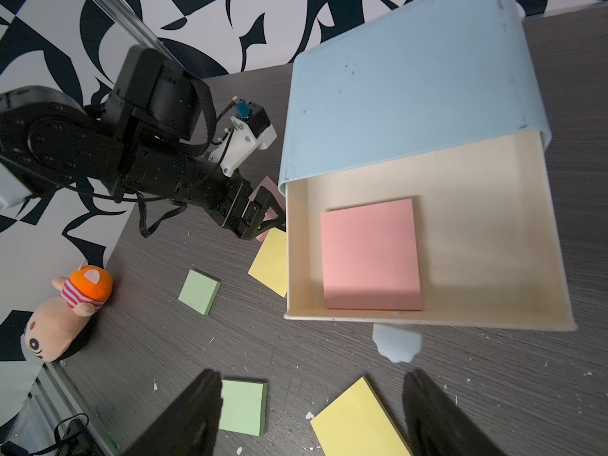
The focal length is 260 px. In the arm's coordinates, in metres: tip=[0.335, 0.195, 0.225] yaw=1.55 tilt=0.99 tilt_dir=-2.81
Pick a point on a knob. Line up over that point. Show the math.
Knob: at (397, 346)
Going straight down, the gripper lands at: (414, 370)
Gap right in the picture ≈ 0.012 m (as if seen from straight overhead; perspective puts the point's pixel left of the landing spot)
Gap up in the picture ≈ 0.014 m
Picture right, in the arm's axes = (cos(yaw), sin(yaw)) = (cos(1.55), sin(1.55)) = (0.021, 1.000)
Picture up, in the arm's axes = (-sin(yaw), cos(yaw)) = (-1.000, 0.021)
Move = gap right × picture right + gap up × picture up = 0.012 × (0.021, 1.000) + 0.014 × (-1.000, 0.021) = (-0.014, 0.012) m
New position = tip + move = (0.335, 0.195) + (-0.014, 0.012) = (0.321, 0.207) m
Length of the move = √((-0.014)² + 0.012²) = 0.018 m
Lined up before the move (within 0.02 m)? 0.018 < 0.02, so yes
